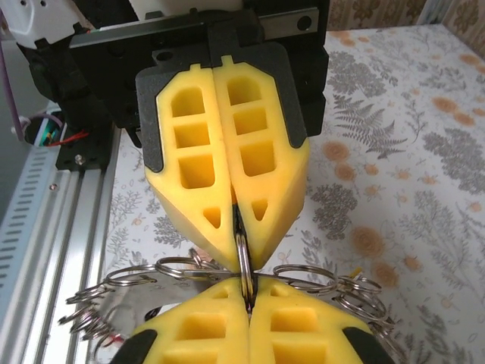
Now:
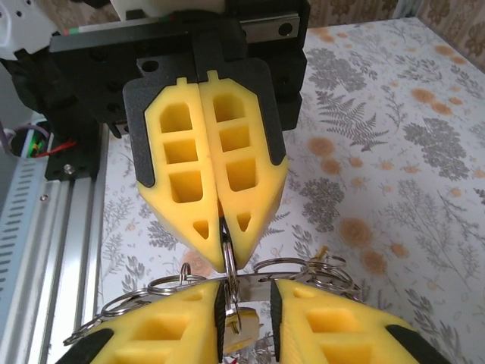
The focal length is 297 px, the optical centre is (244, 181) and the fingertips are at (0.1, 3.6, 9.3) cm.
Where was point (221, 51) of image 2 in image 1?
[236, 38]
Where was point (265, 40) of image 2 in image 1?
[284, 36]
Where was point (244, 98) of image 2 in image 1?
[260, 81]
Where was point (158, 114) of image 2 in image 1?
[169, 98]
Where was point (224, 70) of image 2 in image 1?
[239, 54]
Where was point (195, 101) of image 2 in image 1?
[208, 85]
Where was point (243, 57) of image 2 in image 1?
[259, 41]
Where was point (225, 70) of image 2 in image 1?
[240, 54]
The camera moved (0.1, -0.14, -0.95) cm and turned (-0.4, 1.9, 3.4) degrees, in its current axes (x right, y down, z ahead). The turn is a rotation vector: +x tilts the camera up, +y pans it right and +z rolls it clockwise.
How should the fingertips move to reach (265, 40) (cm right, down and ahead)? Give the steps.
In image 1: (284, 36)
Lens distortion: small
Corrected for the turn = (284, 36) rotated by (0.4, -1.9, -3.4) degrees = (265, 32)
Shift in y = 32 − 40 = -8 px, too small to triangulate
Depth ≈ 13.2 cm
Right of the camera = (x − centre x) × depth / focal length = (265 − 244) × 13.2 / 297 = 0.9 cm
Down from the camera = (y − centre y) × depth / focal length = (40 − 181) × 13.2 / 297 = -6.3 cm
Offset = (right, down, depth) − fingertips = (0.9, -6.3, 13.2) − (0.1, 3.6, 9.3) = (0.8, -9.9, 3.9) cm
Between the fingers? no
